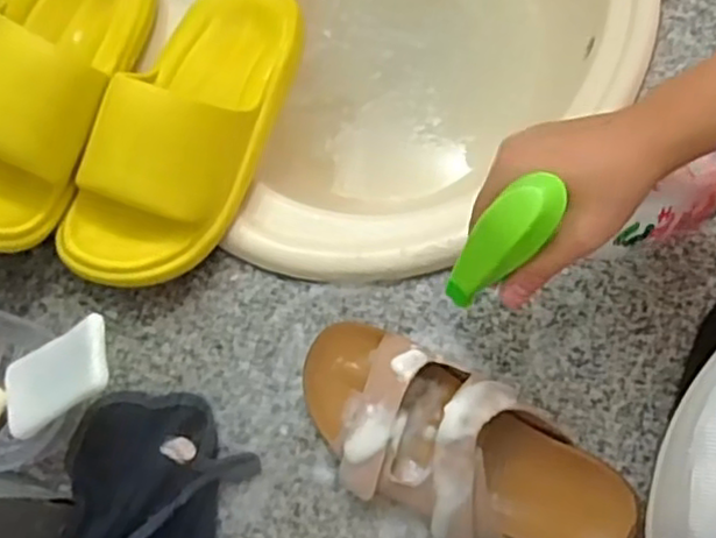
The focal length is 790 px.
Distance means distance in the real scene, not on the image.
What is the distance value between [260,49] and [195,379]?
0.850ft

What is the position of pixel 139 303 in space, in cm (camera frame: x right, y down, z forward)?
(-16.7, 2.7, 61.7)

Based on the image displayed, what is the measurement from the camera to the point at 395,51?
2.520 feet

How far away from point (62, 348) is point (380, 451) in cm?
22.2

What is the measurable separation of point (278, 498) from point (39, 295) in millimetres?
244

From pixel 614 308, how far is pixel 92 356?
37.2cm

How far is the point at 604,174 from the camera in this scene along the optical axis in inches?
16.54

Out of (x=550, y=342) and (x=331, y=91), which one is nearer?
(x=550, y=342)

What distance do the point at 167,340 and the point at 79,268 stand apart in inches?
3.22

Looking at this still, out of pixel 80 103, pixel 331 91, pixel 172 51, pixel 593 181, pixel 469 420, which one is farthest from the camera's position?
pixel 331 91

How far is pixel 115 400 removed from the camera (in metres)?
0.587

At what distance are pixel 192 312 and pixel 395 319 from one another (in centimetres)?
15.5

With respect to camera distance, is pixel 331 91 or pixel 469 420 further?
pixel 331 91

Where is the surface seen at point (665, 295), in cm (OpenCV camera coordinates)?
(23.5, 2.0, 58.4)

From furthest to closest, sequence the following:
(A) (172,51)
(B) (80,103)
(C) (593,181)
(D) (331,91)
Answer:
(D) (331,91) > (A) (172,51) > (B) (80,103) > (C) (593,181)

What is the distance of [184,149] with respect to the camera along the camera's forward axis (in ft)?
1.829

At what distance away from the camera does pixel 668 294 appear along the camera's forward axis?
1.914 ft

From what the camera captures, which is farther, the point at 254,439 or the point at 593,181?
the point at 254,439

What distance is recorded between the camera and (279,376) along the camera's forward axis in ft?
1.939

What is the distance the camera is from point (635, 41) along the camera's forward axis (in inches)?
25.66

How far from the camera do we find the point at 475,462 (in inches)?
19.49

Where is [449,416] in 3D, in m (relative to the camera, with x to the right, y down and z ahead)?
(0.060, 0.095, 0.503)

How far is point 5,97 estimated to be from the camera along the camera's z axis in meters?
0.521
